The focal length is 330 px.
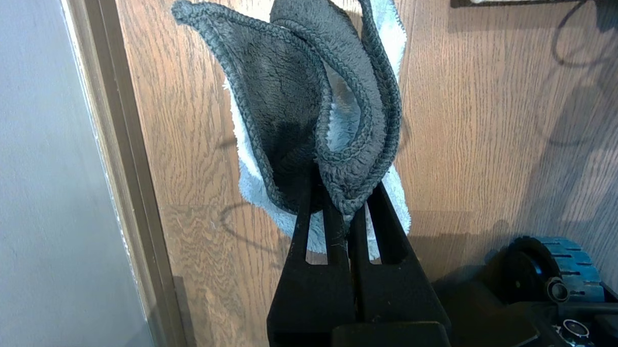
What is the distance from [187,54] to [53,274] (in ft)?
1.000

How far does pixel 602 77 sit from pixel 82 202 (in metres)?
0.678

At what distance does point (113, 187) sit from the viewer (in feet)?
1.445

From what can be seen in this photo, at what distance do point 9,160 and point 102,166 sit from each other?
0.119 metres

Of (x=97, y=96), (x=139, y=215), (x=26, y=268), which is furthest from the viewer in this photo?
(x=139, y=215)

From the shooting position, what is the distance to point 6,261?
1.011ft

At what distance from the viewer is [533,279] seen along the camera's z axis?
441 millimetres

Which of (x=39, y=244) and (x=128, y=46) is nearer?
(x=39, y=244)

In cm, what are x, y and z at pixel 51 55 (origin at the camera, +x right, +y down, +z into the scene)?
(-26.5, -12.2, 34.3)

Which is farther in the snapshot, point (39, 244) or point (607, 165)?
point (607, 165)

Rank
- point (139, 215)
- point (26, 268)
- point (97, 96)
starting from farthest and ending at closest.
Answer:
point (139, 215) > point (97, 96) > point (26, 268)

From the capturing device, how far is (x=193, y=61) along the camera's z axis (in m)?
0.444

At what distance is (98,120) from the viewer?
15.94 inches

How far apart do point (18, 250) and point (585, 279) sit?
25.18 inches

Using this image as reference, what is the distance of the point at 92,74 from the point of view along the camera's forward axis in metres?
0.390

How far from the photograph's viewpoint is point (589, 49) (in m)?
0.419

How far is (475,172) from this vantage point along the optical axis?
1.622ft

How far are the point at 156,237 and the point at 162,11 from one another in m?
0.336

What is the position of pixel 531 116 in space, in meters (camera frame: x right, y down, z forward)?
(0.312, -0.079, 0.457)

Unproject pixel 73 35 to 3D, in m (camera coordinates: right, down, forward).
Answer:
(-0.258, -0.152, 0.366)

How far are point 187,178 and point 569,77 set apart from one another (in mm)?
557

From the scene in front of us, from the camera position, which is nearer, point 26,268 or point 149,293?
point 26,268

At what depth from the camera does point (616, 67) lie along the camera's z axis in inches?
16.76
